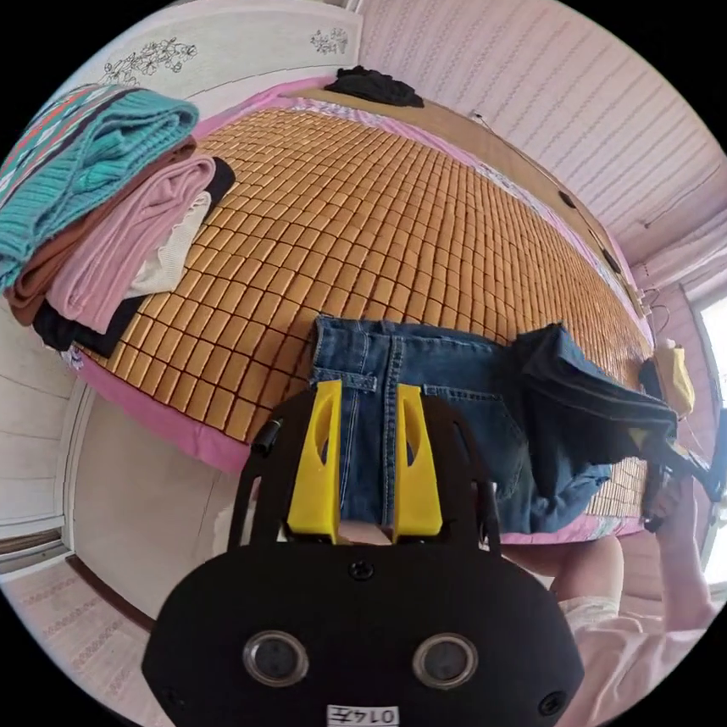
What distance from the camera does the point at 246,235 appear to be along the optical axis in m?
0.26

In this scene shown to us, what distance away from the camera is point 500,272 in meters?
0.35

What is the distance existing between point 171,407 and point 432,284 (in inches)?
12.98

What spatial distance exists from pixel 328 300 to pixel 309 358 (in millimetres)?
69

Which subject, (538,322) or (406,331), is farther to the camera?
(538,322)

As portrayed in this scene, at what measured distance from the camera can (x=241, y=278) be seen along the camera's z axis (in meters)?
0.24

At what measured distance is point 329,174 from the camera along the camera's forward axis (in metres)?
0.33

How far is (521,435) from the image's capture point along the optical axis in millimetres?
231

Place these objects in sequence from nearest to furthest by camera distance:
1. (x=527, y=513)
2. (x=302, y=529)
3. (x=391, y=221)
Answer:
(x=302, y=529), (x=527, y=513), (x=391, y=221)

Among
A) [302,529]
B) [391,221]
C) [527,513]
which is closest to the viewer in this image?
[302,529]

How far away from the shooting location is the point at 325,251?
10.74 inches

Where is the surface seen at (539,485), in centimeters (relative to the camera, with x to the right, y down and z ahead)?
(21.4, 14.5, 21.6)

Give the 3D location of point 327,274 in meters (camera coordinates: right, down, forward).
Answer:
(-0.041, -0.101, 0.262)

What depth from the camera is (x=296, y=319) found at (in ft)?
0.78

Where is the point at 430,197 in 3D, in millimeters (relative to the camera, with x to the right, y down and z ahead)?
(121, -309, 371)

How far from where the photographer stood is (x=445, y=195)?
15.34 inches

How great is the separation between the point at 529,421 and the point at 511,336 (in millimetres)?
129

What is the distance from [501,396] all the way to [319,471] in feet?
0.80

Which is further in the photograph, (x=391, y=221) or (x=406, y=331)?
(x=391, y=221)

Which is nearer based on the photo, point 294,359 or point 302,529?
point 302,529

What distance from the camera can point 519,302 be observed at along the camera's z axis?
34.5 cm

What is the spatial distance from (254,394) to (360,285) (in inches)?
6.43

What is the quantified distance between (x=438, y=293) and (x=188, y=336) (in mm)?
294
